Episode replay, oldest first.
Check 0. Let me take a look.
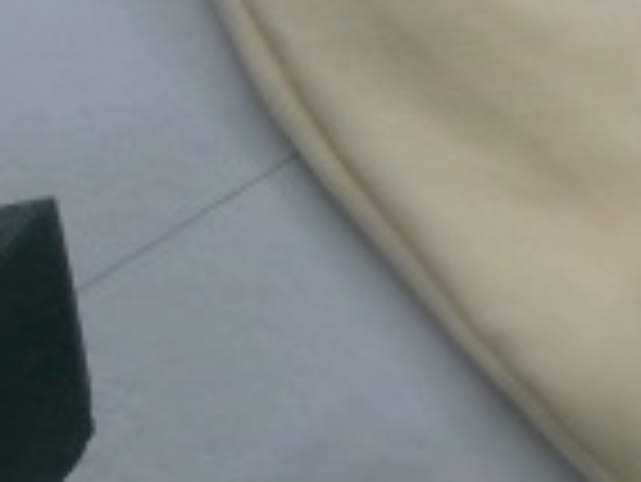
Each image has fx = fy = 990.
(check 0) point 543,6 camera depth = 14.9 centimeters
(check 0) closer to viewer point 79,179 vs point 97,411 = point 97,411
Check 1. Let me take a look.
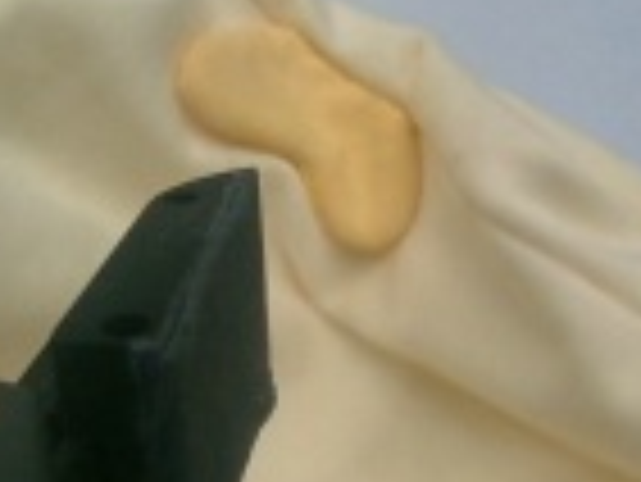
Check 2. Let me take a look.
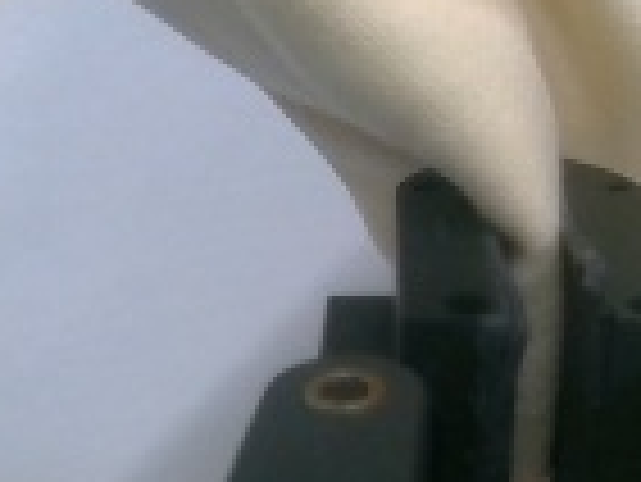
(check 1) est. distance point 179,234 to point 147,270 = 0.9 centimeters
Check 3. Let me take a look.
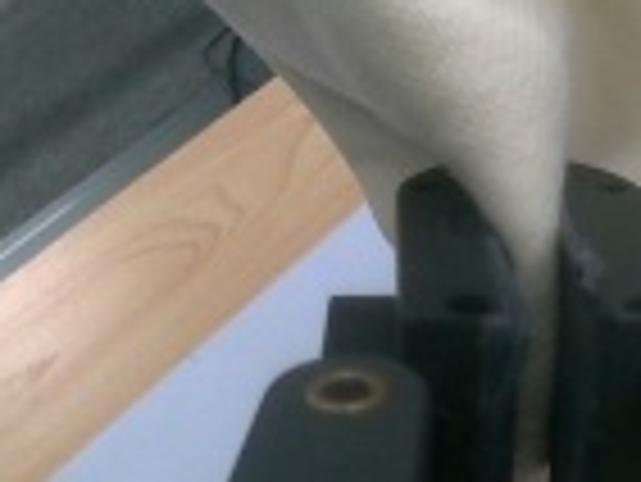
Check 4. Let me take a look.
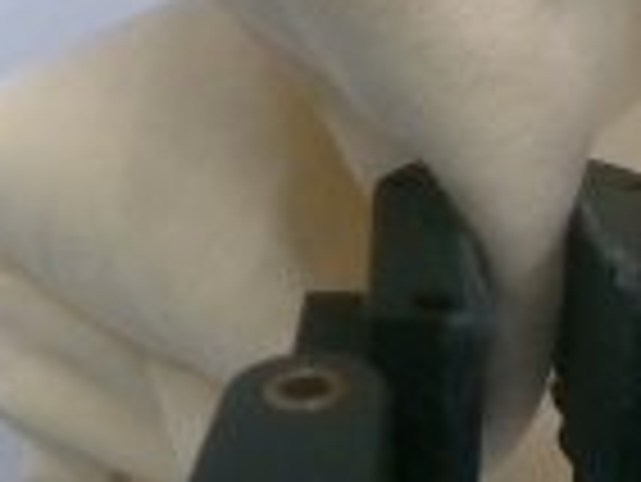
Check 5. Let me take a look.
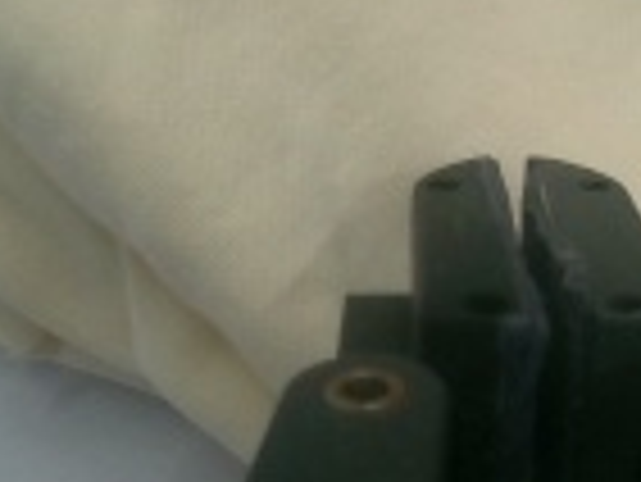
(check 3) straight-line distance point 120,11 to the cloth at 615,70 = 160.3 centimeters
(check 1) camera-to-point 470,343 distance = 18.5 centimeters
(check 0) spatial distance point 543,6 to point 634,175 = 2.9 centimeters
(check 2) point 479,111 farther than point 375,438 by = 2.7 centimeters
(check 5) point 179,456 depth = 13.2 centimeters
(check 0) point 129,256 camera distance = 15.4 centimeters
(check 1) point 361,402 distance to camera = 18.3 centimeters
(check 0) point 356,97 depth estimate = 15.3 centimeters
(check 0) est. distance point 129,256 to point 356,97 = 4.2 centimeters
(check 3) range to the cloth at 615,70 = 11.7 centimeters
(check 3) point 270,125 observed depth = 44.9 centimeters
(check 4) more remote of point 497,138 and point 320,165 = point 320,165
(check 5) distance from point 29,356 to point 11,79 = 5.0 centimeters
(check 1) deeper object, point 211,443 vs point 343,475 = point 343,475
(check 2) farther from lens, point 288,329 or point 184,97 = point 184,97
